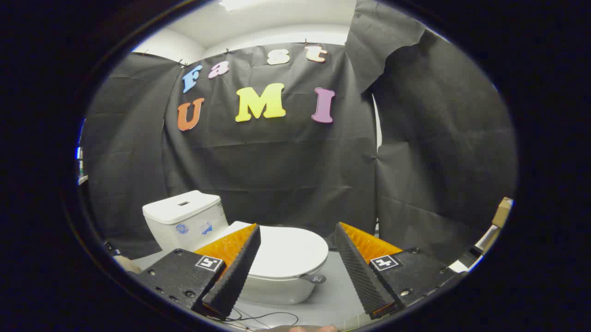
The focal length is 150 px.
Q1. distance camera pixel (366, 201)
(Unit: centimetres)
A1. Pixel (366, 201) sits about 98.8 cm away.

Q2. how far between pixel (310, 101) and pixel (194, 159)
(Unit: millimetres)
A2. Around 1117 mm, point to point.

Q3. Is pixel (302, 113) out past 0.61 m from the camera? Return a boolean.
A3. True

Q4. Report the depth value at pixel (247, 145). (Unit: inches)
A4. That's 42.0 in.

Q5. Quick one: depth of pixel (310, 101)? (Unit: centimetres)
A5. Looks like 102.6 cm.

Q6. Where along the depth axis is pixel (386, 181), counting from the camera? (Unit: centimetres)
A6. Close to 80.8 cm.

